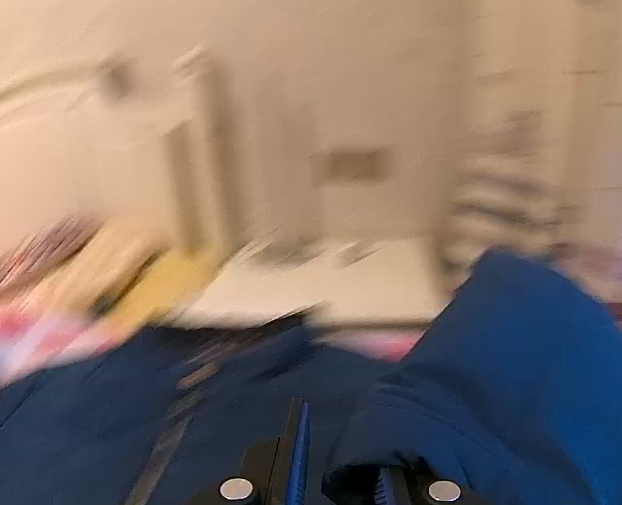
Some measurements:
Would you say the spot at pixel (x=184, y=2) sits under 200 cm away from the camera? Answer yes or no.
yes
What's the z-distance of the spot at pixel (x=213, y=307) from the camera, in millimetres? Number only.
805
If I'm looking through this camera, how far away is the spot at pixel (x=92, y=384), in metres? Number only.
0.292
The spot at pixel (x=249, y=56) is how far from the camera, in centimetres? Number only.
93.9
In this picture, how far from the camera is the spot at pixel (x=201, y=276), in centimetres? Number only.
94.9
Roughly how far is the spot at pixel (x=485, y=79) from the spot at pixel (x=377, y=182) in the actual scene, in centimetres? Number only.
40.8
